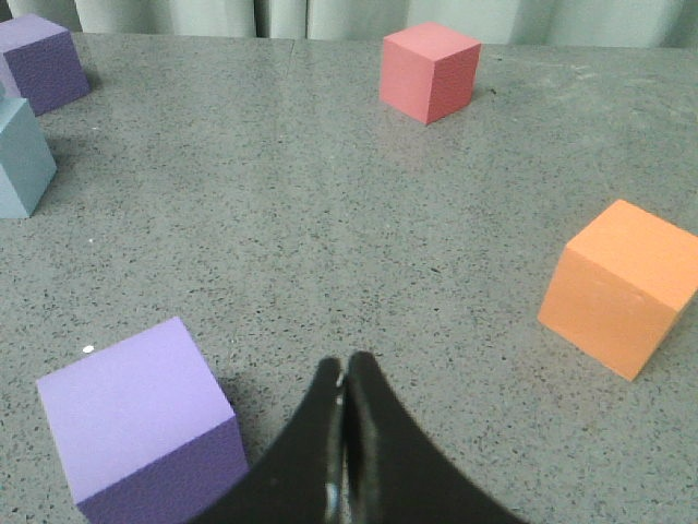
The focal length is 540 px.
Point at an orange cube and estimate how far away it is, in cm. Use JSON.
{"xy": [624, 284], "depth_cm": 26.9}
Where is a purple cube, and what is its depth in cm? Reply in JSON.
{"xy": [144, 423], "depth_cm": 20.8}
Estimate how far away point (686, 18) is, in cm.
60.7
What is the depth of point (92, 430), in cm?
20.5
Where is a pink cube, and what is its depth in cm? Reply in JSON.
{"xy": [430, 60], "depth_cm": 44.7}
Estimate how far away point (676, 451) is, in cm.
26.8
